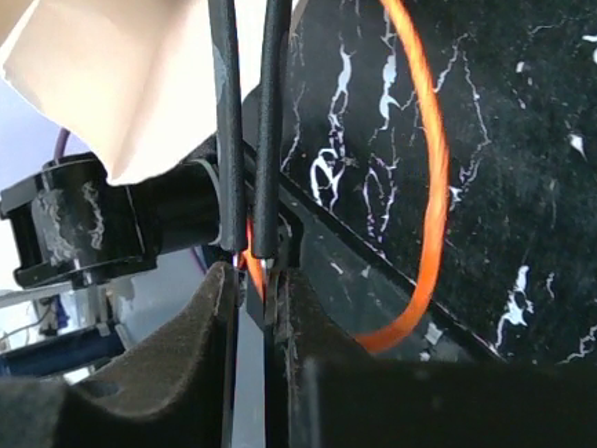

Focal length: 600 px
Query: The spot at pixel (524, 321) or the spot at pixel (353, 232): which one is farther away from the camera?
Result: The spot at pixel (353, 232).
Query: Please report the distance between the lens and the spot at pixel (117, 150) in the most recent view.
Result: 24.7 centimetres.
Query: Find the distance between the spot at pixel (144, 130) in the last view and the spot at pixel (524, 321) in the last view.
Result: 17.1 centimetres.
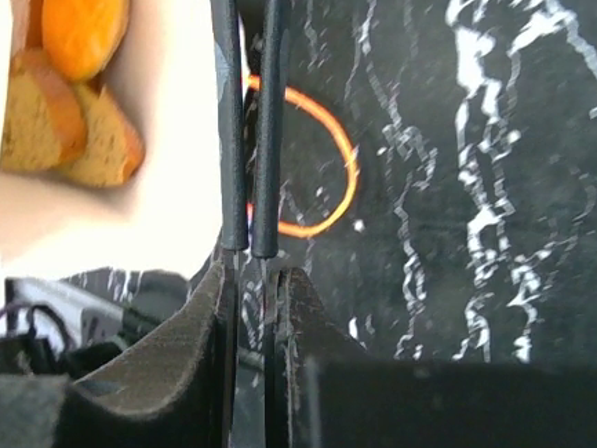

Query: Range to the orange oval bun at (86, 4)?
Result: 42.7 centimetres.
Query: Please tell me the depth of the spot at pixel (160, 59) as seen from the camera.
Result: 43.9 centimetres.
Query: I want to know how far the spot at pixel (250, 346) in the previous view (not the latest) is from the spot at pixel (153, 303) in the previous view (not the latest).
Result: 27.0 centimetres.
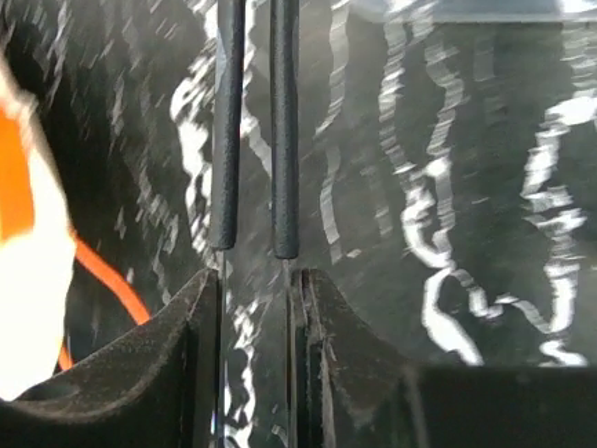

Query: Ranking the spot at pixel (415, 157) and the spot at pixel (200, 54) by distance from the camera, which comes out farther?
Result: The spot at pixel (200, 54).
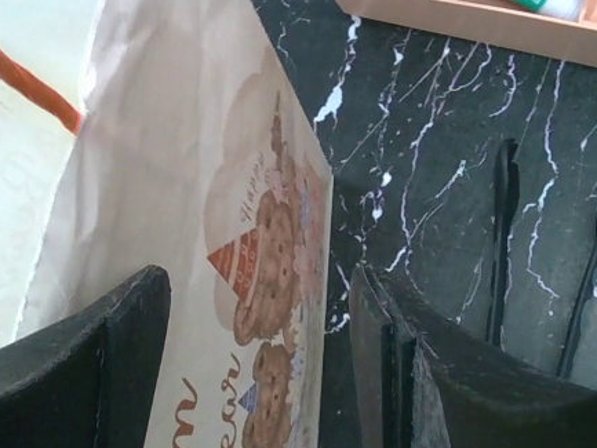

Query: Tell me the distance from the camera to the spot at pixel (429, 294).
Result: 34.5 centimetres.
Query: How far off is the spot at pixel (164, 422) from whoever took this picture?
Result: 16.0 centimetres.
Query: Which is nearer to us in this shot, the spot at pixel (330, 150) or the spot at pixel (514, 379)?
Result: The spot at pixel (514, 379).
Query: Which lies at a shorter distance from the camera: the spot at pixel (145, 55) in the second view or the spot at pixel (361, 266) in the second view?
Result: The spot at pixel (361, 266) in the second view.
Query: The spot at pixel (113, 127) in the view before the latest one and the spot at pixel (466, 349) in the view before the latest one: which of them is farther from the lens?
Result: The spot at pixel (113, 127) in the view before the latest one.
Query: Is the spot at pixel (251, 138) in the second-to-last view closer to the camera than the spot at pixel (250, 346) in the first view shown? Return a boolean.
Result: True
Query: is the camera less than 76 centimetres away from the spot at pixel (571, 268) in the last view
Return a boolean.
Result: True
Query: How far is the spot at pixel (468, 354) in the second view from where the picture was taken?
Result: 28.3 centimetres.
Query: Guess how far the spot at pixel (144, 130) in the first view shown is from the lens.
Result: 24.5 centimetres.
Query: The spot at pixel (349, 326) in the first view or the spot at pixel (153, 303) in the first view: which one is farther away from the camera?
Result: The spot at pixel (153, 303) in the first view.
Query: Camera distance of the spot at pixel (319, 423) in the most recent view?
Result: 34.9 centimetres.
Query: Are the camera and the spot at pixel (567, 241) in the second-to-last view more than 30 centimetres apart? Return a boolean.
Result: False
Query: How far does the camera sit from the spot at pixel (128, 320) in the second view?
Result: 52.6 centimetres.
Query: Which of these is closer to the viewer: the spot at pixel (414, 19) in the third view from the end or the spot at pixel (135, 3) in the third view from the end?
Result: The spot at pixel (414, 19) in the third view from the end.
